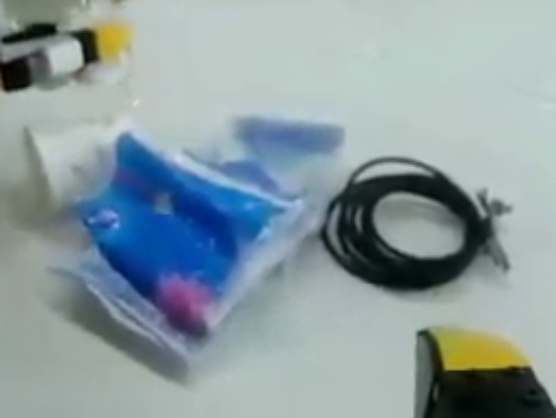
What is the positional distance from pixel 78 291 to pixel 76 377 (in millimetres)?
65

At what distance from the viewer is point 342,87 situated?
46.9 cm

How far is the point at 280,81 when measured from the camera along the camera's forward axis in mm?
482

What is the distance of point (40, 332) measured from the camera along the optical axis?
245 millimetres

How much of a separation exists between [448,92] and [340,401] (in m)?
0.352

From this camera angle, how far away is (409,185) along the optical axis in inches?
12.57

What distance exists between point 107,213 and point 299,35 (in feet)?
1.324

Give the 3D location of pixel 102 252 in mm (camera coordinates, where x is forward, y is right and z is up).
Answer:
(273, -108, -29)

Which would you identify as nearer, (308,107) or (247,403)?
(247,403)

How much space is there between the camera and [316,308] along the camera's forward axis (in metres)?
0.267

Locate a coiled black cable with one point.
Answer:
[405, 226]

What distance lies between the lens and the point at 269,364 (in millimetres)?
238

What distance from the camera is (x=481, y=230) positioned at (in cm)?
28.6

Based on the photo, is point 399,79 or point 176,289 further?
point 399,79

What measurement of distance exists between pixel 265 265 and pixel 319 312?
46 millimetres

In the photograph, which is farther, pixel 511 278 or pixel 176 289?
pixel 511 278

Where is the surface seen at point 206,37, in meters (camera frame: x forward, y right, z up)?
(0.594, -0.094, 0.235)

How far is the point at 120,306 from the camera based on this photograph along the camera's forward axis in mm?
239
